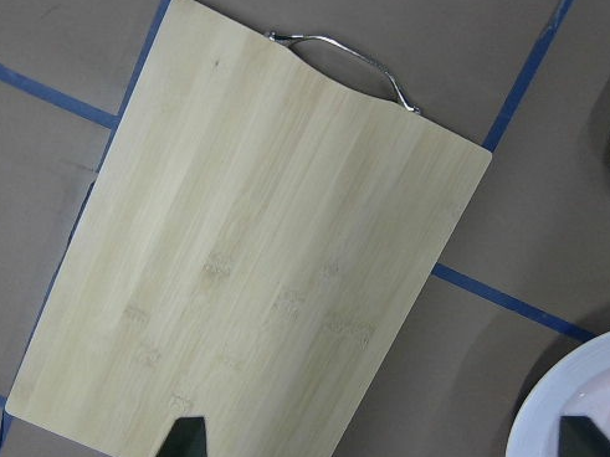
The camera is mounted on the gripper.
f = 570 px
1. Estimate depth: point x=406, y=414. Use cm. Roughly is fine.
45
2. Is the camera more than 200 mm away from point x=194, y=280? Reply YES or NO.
YES
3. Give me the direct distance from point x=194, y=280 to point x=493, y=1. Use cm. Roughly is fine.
29
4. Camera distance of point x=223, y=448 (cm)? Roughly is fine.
45
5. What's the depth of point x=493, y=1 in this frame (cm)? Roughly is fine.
38
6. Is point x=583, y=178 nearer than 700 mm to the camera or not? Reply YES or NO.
YES
